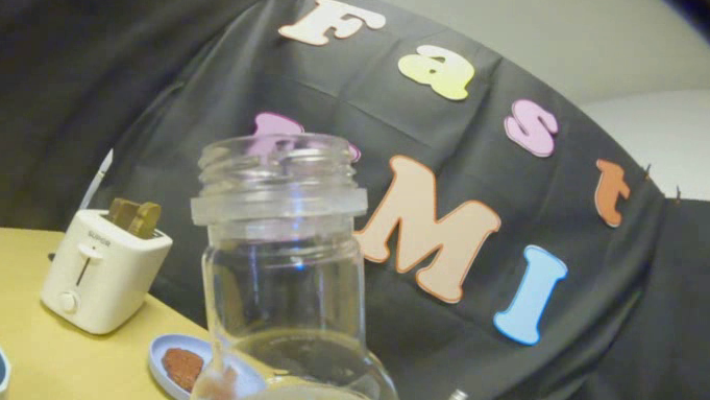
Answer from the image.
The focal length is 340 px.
camera range gap pixel [496, 126] over pixel [174, 235] (centimetres) = 22
sensor-to-pixel [467, 161] distance (centimetres) = 99
depth at pixel [239, 365] (centimetres) = 8
farther one between pixel [128, 228] and pixel [236, 175] = pixel [128, 228]
depth of pixel [434, 186] (centimetres) = 93
